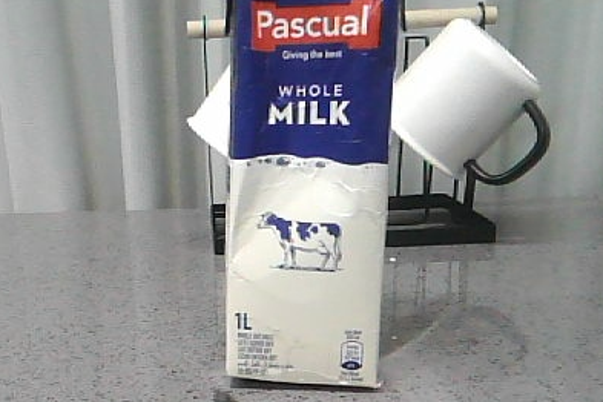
Suppose the cup is centered in the frame; which way should the camera turn to center the milk instead, right or left?
1) right
2) left
2

If someone denied that the milk is farther from the camera than the cup, would they be right or wrong?
1) right
2) wrong
1

A sideways reach starts at the mug handle and ends at the milk. Which image direction is that, right or left?
1) left
2) right
1

Towing the mug handle and the milk away from the lens together, is the milk the trailing one?
1) no
2) yes
2

